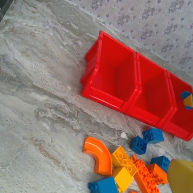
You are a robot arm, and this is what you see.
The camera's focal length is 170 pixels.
[request] State whether the tray at pixel (107, 94) appears left or right of the gripper.
[reply] right
[request] How far forward is the tray at pixel (107, 94), measured from the fingertips along where the gripper points? Roughly is fine.
[reply] 30 centimeters forward.
